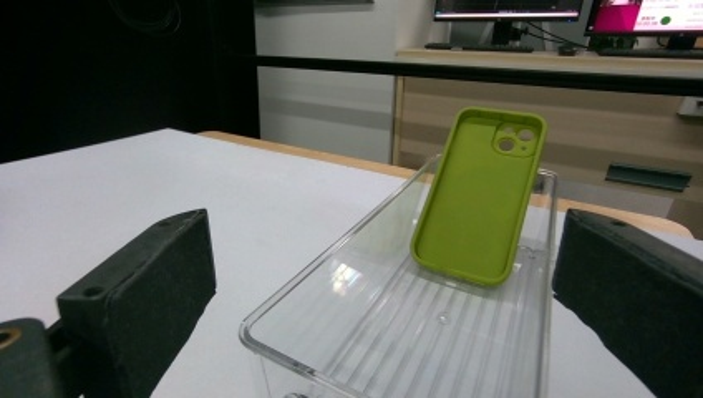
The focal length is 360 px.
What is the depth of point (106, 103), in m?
1.323
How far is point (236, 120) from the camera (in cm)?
165.7
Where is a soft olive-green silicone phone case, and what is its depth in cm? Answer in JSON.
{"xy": [470, 224], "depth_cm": 28.4}
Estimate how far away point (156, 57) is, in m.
1.406
